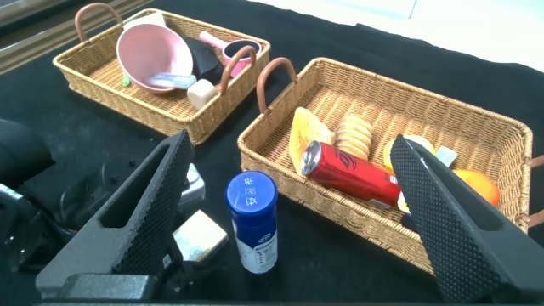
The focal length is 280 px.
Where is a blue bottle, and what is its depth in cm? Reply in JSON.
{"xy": [252, 189], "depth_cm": 25.8}
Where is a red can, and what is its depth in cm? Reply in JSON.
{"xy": [346, 173], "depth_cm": 37.3}
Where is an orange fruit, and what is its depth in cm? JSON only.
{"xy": [484, 186], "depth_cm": 38.8}
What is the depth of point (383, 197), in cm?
39.5
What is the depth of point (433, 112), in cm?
53.0
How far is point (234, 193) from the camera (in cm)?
25.7
